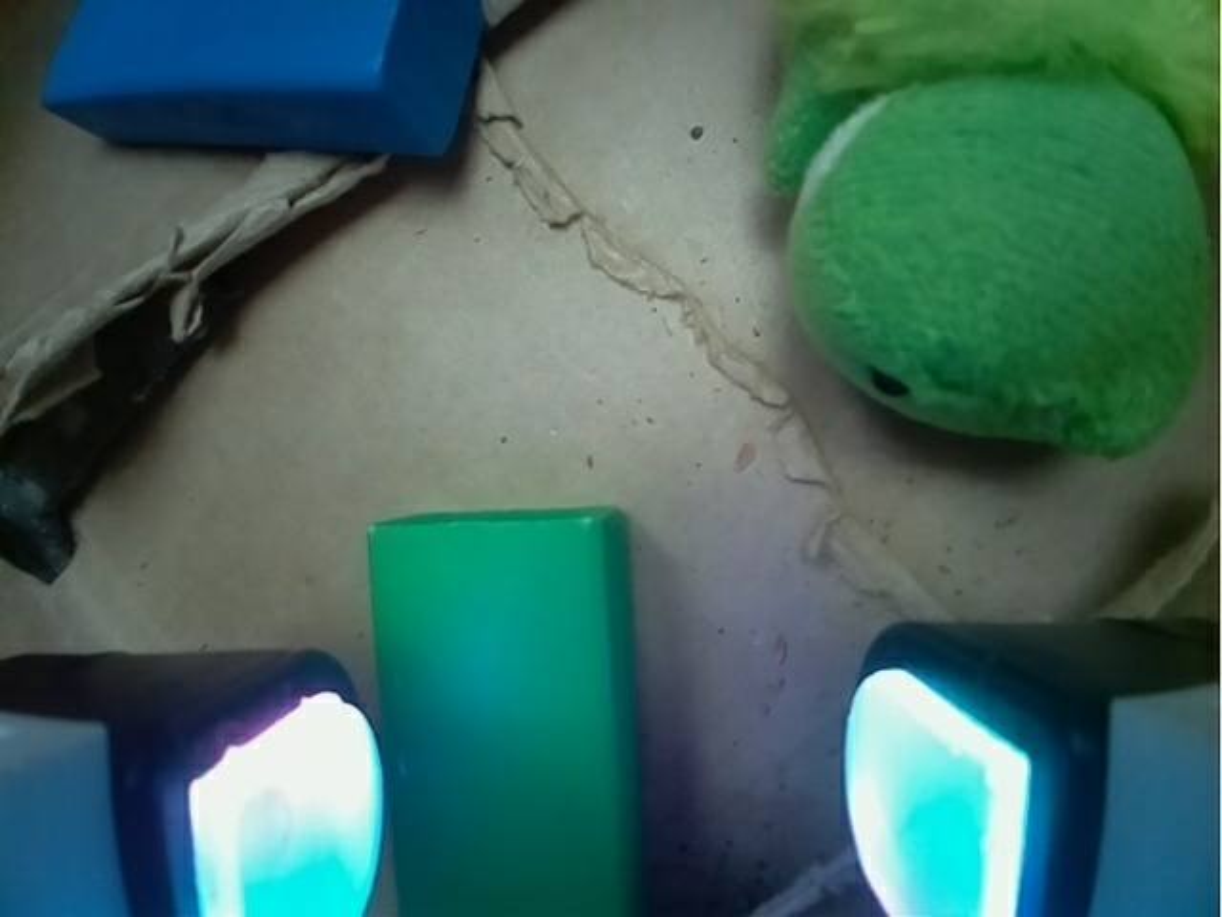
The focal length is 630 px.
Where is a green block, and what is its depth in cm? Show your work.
Position in the image: (503, 610)
Endpoints: (385, 721), (635, 711)
Size in the image = √((635 − 385)² + (721 − 711)²) = 250 px
True size ≈ 3.1 cm
Depth = focal length × true size ÷ size in the image = 630 × 3.1 ÷ 250 = 7.8 cm
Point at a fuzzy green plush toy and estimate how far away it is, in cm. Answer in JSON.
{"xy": [999, 239], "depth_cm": 4.7}
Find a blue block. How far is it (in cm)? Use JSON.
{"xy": [273, 75], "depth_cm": 7.1}
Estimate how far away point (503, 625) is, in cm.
7.5
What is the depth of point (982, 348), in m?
0.049
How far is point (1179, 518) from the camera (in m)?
0.074
